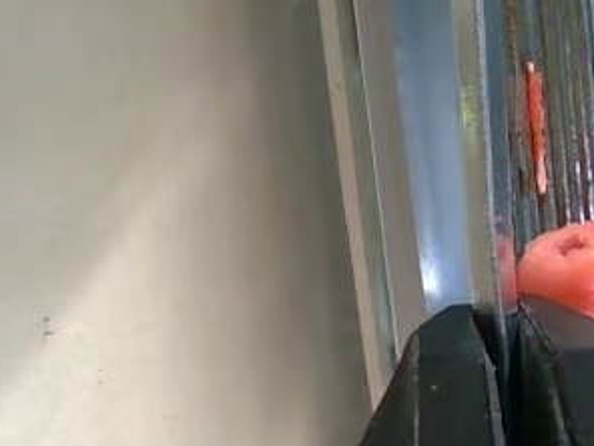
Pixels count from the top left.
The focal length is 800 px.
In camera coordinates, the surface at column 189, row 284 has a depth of 19 cm.
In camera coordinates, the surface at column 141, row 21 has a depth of 19 cm.
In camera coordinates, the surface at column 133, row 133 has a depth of 18 cm.
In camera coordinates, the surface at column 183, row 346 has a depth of 19 cm.
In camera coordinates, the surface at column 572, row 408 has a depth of 7 cm.
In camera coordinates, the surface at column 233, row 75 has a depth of 22 cm.
